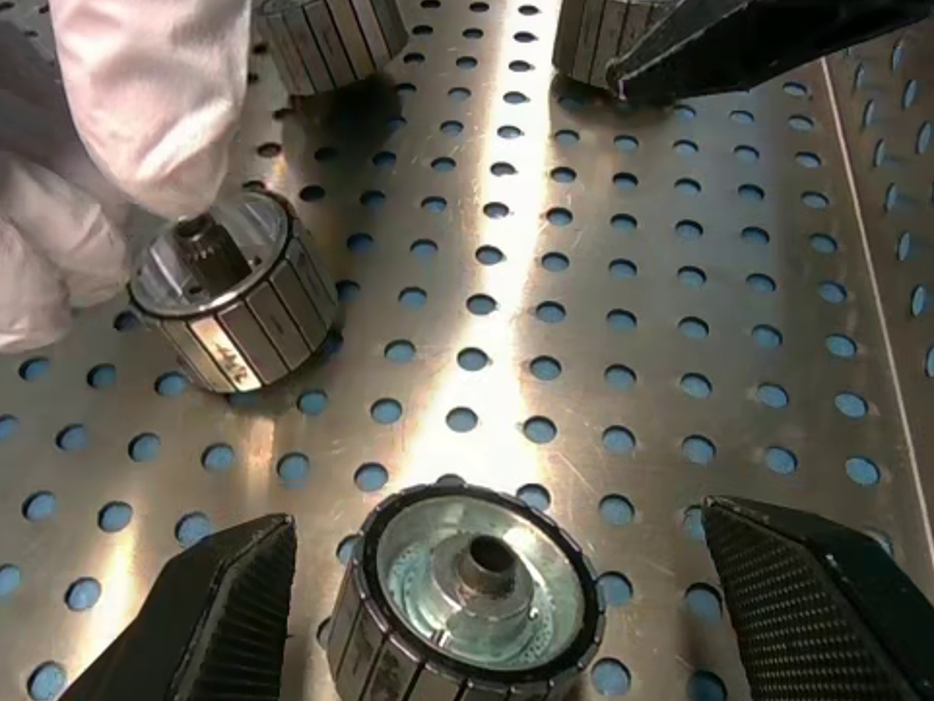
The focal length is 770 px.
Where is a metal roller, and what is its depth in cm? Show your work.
Pixel: (331, 24)
Opposite edges: (269, 46), (395, 0)
Span in pixels = √((395 - 269)² + (46 - 0)²) = 134 px
Physical span ≈ 3.3 cm
Depth = focal length × physical span / span in pixels = 770 × 3.3 / 134 = 19.0 cm
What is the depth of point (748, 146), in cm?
18.9
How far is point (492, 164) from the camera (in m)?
0.19
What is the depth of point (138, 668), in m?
0.07
